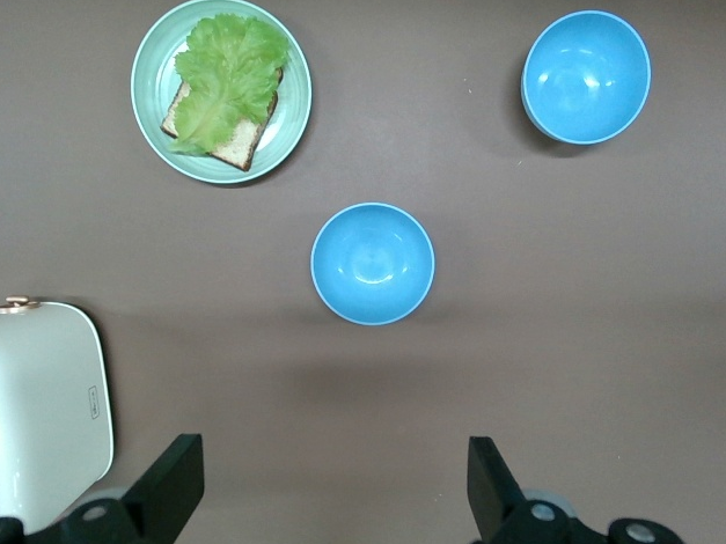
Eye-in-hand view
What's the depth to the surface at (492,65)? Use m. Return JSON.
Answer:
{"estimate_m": 0.523}
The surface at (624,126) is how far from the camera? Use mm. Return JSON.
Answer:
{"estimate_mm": 484}
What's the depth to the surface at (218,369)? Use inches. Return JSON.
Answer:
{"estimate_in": 22.3}
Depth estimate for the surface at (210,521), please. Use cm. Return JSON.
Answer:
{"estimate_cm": 59.1}
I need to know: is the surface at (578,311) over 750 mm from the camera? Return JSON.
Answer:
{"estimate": false}
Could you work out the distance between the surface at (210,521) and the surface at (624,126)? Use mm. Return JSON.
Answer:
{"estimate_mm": 701}
